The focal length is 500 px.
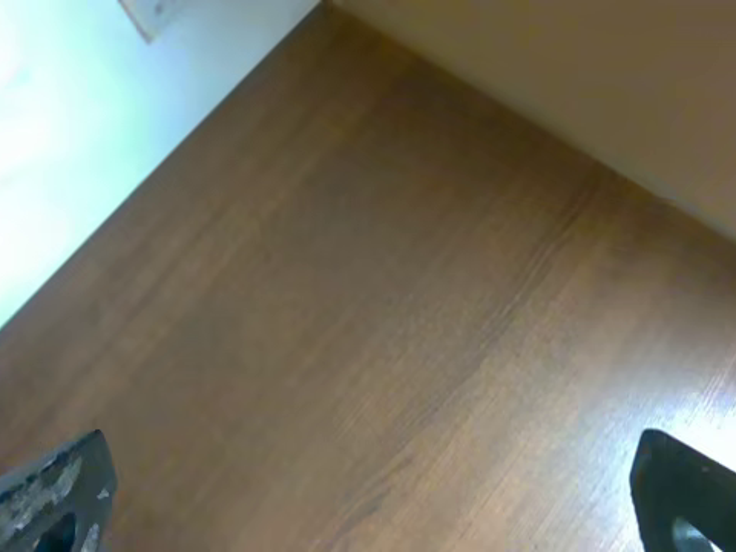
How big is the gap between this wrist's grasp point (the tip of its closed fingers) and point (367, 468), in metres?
0.398

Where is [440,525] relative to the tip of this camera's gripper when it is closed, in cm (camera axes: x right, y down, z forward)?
(6.4, 19.0, 35.1)

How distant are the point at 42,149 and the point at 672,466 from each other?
52.6 cm

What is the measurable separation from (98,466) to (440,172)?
508 millimetres

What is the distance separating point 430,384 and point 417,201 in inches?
7.73

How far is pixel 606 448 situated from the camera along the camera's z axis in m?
0.456

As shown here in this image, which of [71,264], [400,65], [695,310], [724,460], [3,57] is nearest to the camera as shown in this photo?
[3,57]

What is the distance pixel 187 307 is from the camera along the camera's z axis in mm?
526

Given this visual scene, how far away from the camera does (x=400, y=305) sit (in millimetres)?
510

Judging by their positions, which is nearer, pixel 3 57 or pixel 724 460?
pixel 3 57

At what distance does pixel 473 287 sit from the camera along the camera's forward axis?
511 millimetres

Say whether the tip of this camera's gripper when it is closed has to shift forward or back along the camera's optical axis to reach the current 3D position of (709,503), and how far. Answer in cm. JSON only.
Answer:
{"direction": "back", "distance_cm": 2.9}

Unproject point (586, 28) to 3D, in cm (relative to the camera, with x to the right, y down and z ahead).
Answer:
(19.2, -21.7, 42.8)

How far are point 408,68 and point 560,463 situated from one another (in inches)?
18.42

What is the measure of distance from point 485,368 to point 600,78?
0.296 metres

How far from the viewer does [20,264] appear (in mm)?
505

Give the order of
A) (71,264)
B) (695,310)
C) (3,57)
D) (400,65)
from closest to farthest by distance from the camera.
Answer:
(3,57), (695,310), (71,264), (400,65)

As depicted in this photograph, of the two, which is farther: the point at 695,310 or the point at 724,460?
the point at 695,310

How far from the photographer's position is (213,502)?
0.466m

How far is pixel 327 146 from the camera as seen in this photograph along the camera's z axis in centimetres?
57.4

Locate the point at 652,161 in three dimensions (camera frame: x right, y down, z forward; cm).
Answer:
(29.0, -11.6, 49.8)

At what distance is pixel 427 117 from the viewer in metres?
0.578

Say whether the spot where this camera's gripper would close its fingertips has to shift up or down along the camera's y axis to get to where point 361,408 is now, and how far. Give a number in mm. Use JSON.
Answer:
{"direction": "down", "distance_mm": 94}

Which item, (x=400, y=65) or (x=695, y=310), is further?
(x=400, y=65)

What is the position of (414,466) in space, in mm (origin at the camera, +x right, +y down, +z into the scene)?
(44, 178, 463)

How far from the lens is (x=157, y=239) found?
0.552 metres

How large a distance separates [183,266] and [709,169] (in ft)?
1.753
